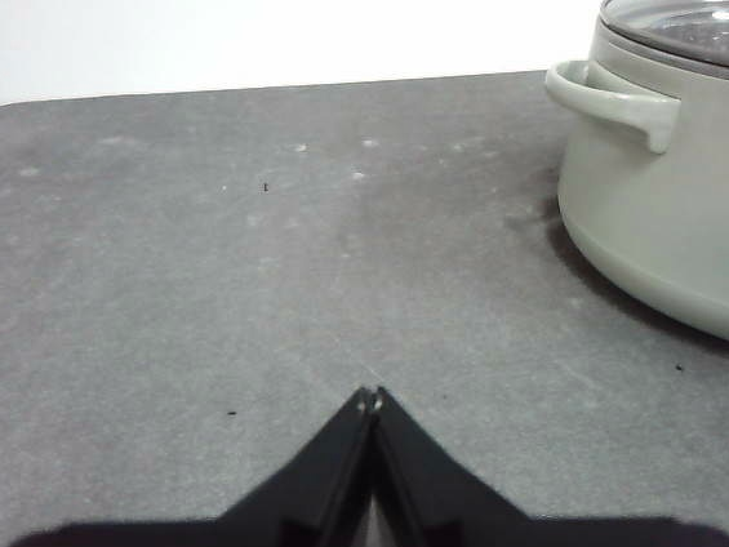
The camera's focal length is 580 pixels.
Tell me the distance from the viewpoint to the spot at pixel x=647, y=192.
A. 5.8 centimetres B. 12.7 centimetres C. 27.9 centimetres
C. 27.9 centimetres
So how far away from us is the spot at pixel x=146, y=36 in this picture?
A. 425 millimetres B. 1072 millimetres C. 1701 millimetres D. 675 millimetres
D. 675 millimetres
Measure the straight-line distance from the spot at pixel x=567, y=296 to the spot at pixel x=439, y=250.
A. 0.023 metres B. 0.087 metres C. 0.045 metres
B. 0.087 metres
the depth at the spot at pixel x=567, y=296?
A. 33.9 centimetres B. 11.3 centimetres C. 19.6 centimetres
A. 33.9 centimetres
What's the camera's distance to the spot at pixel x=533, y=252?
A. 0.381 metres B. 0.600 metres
A. 0.381 metres
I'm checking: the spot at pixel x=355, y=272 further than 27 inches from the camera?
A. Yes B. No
B. No
